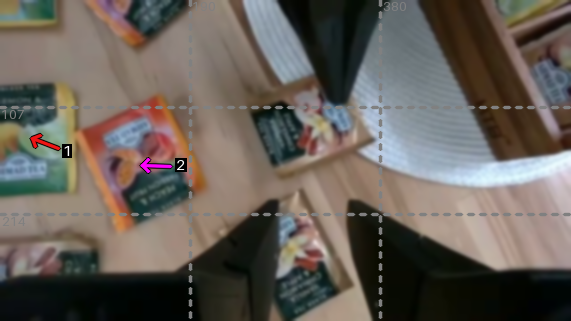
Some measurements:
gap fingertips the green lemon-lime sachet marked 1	203 mm
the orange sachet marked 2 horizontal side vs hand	left
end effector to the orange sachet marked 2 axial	86 mm
